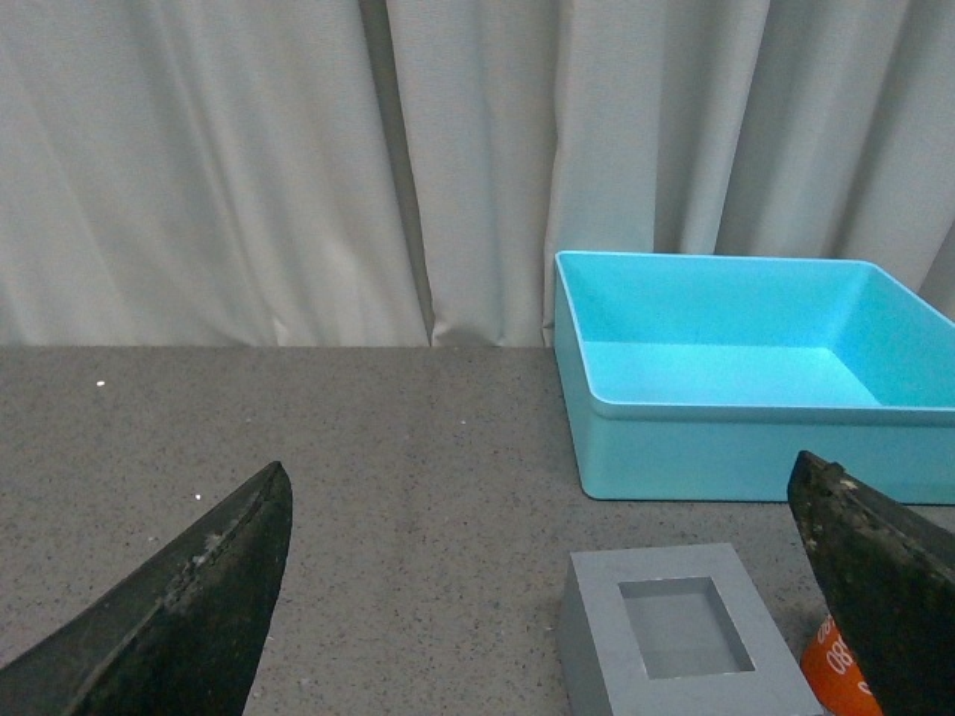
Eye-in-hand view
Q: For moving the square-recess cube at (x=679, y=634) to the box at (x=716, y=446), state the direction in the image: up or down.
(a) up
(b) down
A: (a) up
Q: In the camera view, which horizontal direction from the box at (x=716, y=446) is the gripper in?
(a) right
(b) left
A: (b) left
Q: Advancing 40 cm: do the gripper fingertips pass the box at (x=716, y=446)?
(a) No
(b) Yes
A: (b) Yes
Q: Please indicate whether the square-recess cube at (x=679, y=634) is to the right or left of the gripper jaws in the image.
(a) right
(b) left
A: (a) right
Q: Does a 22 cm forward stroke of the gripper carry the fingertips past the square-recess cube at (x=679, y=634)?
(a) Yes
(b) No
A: (a) Yes
